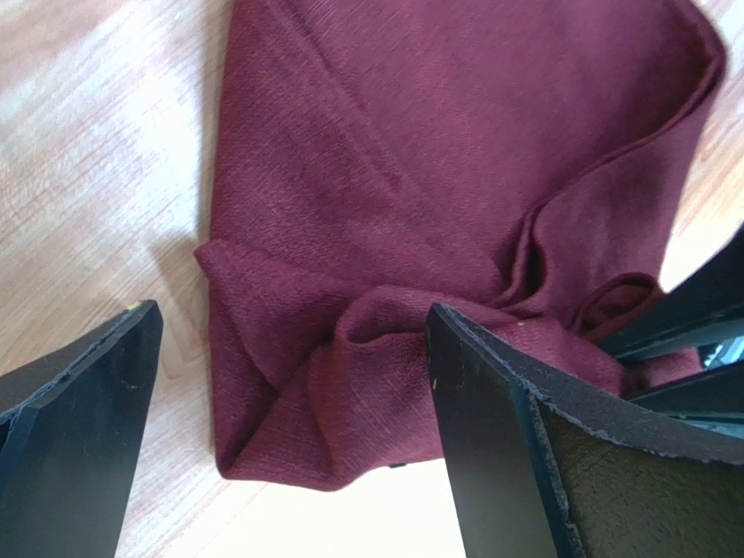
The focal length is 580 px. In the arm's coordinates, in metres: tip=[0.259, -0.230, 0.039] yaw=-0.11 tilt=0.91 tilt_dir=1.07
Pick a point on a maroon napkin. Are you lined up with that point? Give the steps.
Maroon napkin: at (478, 61)
Going straight down, the gripper lands at: (254, 304)
Error right in the picture ≈ 0.091 m
Error up in the picture ≈ 0.085 m
Picture right, in the arm's axes = (cos(yaw), sin(yaw)) = (cos(-0.11), sin(-0.11)) = (0.994, -0.110)
Picture up, in the arm's axes = (-sin(yaw), cos(yaw)) = (0.110, 0.994)
Move = error right × picture right + error up × picture up = 0.091 × (0.994, -0.110) + 0.085 × (0.110, 0.994) = (0.100, 0.074) m
Target = tip + move = (0.259, -0.230) + (0.100, 0.074) = (0.359, -0.156) m
Distance to move = √(0.100² + 0.074²) = 0.124 m
Lined up (within 0.02 m)? 0.124 ≥ 0.02, so no
